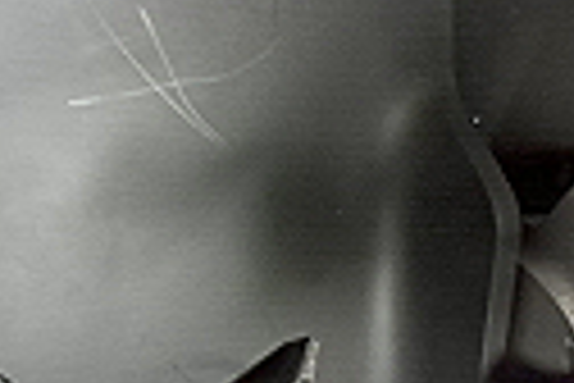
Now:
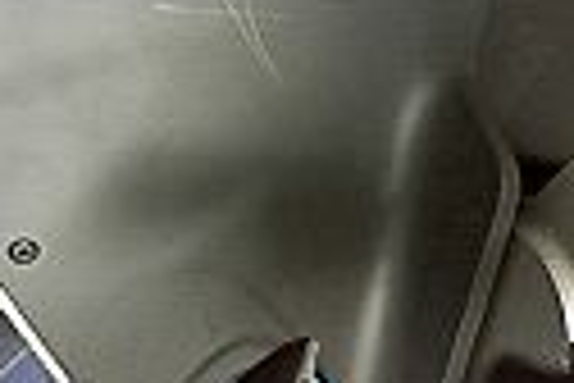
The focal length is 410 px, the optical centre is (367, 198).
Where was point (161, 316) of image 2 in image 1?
out of view
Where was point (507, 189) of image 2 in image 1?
[506, 229]
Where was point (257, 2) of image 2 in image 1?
[182, 69]
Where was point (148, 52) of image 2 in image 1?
[73, 155]
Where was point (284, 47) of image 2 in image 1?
[224, 112]
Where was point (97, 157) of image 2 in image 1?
[48, 277]
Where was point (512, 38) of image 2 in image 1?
[496, 25]
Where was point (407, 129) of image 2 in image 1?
[385, 168]
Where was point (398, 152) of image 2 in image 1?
[379, 195]
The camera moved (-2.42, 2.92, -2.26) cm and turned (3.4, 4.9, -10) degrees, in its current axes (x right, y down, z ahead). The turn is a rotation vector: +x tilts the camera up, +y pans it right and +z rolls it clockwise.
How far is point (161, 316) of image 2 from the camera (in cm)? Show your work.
Same point in image 1: out of view, so can't triangulate
Depth ≈ 16.5 cm
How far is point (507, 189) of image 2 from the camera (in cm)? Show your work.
Same point in image 1: (506, 229)
Lens distortion: small
Corrected for the turn = (506, 229) rotated by (-3.4, -4.9, 10) degrees = (460, 273)
Shift in y = 273 − 189 = 84 px
Pixels from centre = 273 − 198 = 75 px
Depth = (focal length × move down − pixels from centre × move ahead) ÷ shift = (410 × 2.92 − 75 × (-2.26)) ÷ 84 = (1197.2 − (-169.5)) ÷ 84 = 1366.7 ÷ 84 = 16.3 cm
